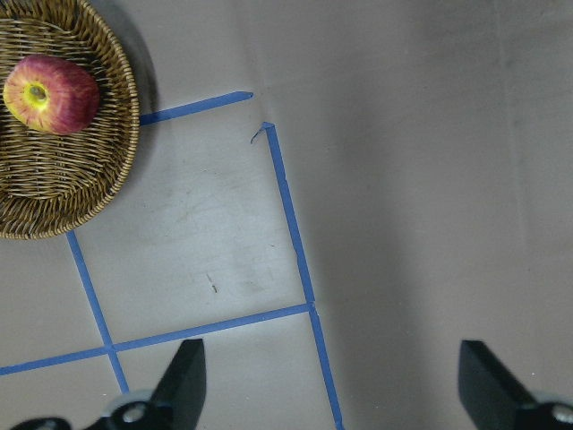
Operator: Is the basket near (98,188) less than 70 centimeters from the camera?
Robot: yes
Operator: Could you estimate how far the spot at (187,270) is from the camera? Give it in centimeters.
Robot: Estimated at 44.5 centimeters.
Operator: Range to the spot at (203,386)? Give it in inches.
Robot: The depth is 5.8 inches.
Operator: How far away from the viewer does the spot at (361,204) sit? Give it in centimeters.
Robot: Close to 43.0 centimeters.
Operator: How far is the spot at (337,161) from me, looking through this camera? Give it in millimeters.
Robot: About 422 millimeters from the camera.
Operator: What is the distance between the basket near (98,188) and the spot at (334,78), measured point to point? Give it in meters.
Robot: roughly 0.256 meters
